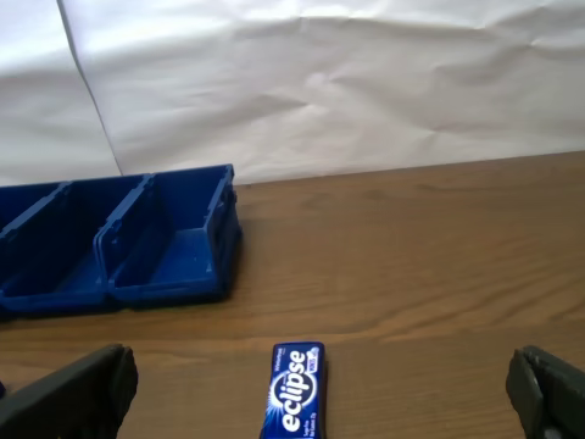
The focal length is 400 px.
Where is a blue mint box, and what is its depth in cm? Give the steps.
Location: (297, 382)
Endpoints: (268, 389), (324, 391)
Size in the image = sqrt((324 - 268)^2 + (391 - 389)^2) = 56 px
True size ≈ 3.7 cm
Distance from the camera = focal length * true size / size in the image = 400 * 3.7 / 56 = 26.4 cm
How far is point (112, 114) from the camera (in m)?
0.56
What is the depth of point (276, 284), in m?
0.40
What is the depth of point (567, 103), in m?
0.59
